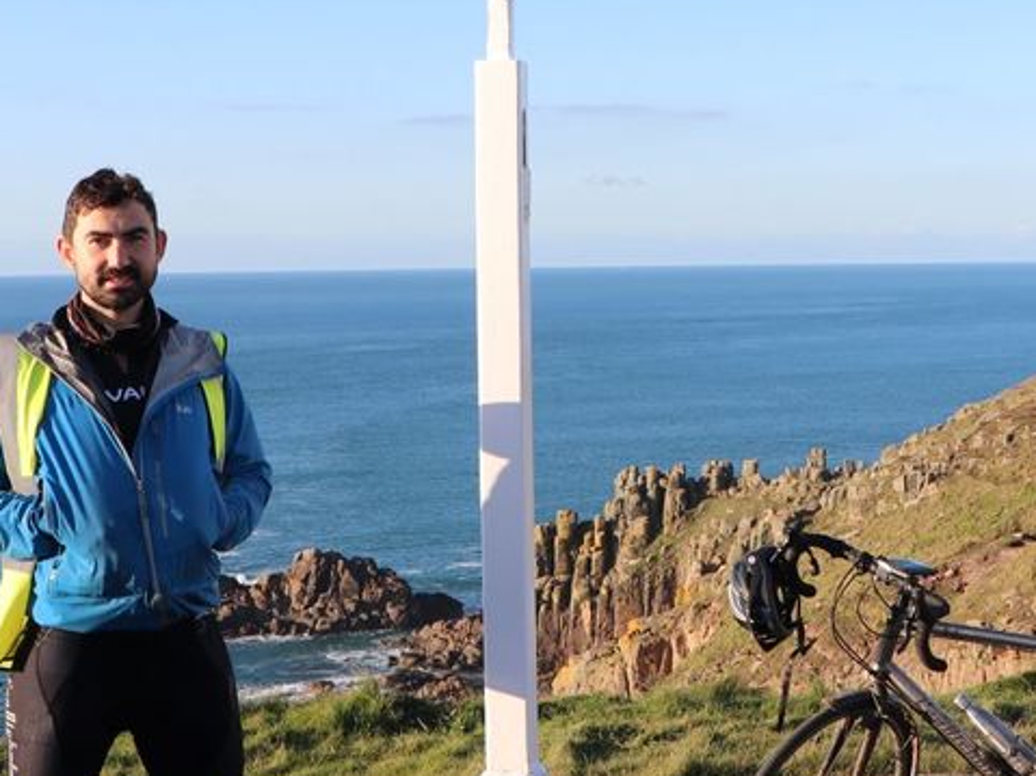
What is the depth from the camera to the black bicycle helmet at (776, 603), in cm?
528.5
